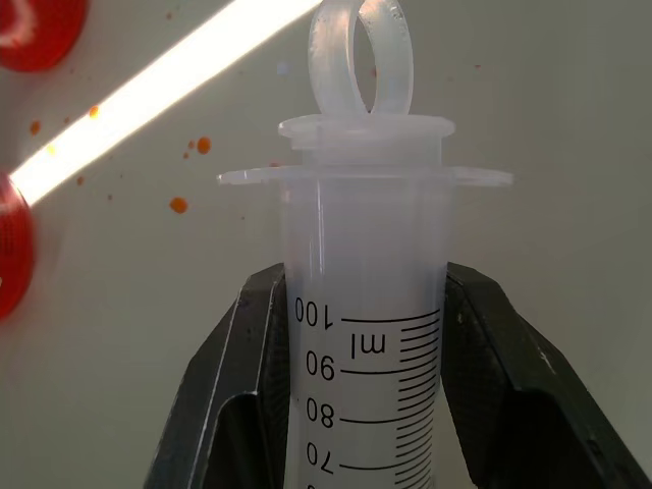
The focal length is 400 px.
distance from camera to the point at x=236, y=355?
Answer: I'd estimate 0.064m.
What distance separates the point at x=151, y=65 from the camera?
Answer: Maybe 0.155m.
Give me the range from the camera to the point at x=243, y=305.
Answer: The camera is 0.073m from the point at x=243, y=305.
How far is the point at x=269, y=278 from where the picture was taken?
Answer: 0.082m or so.
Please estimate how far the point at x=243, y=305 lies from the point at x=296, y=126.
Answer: About 0.035m.
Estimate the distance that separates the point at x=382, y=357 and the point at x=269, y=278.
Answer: They're about 0.027m apart.
